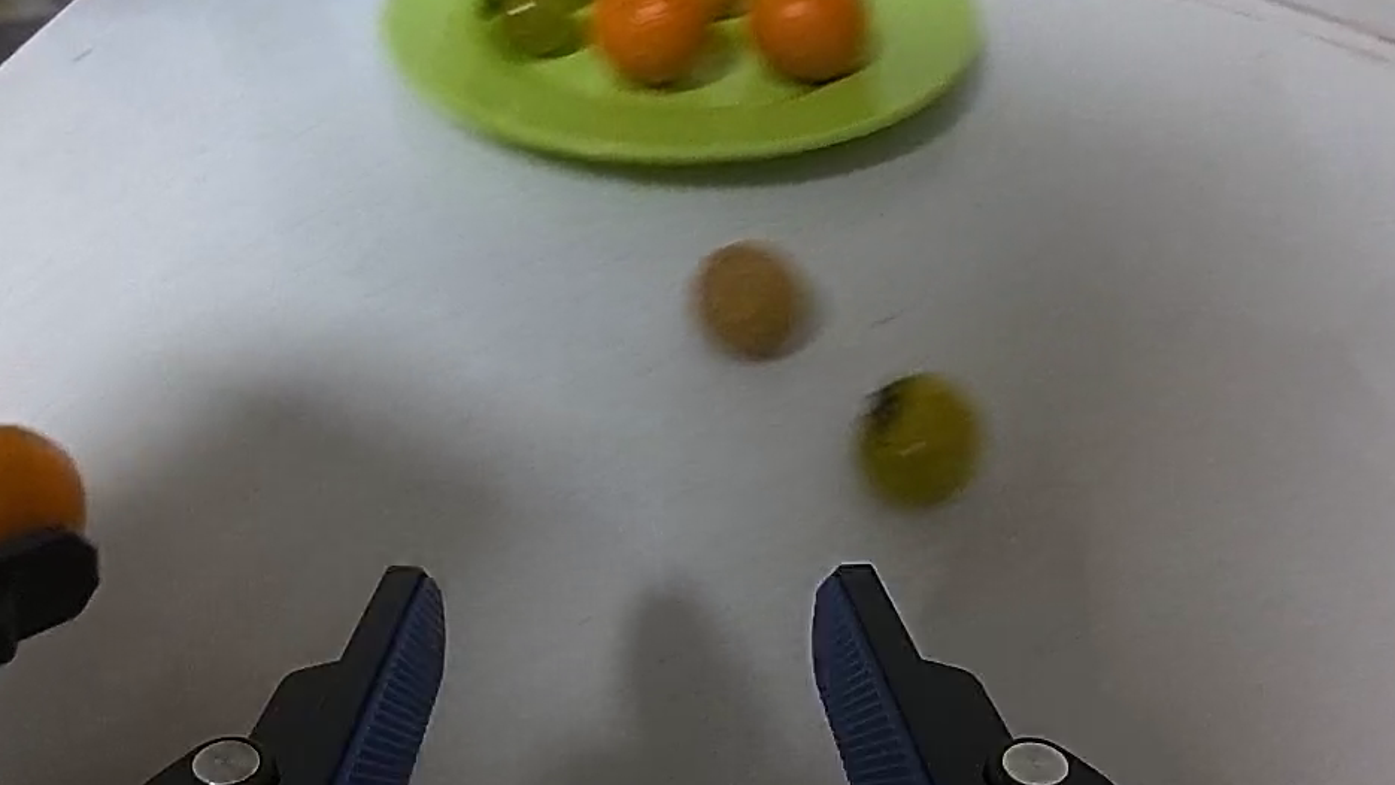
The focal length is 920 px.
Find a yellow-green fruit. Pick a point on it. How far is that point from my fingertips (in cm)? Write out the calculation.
Where the fingertips would meet: at (635, 592), depth ≈ 12.9 cm
Yellow-green fruit: at (919, 439), depth ≈ 18.6 cm
Ahead = object depth − fingertip depth = 18.6 − 12.9 = 5.7 cm
Right of the fingertips ≈ 6.0 cm
Down from the fingertips ≈ -1.5 cm
Total distance = √(ahead² + right² + down²) = √(5.7² + 6.0² + (-1.5)²) = 8.4 cm
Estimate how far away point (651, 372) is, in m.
0.232
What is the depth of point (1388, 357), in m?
0.221
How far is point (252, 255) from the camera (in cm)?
26.7
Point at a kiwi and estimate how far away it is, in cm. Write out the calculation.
Position in the image: (748, 297)
Edge pixels: (695, 275), (804, 329)
Size in the image = √((804 − 695)² + (329 − 275)²) = 122 px
Actual size ≈ 3.0 cm
Distance = focal length × actual size ÷ size in the image = 920 × 3.0 ÷ 122 = 22.6 cm
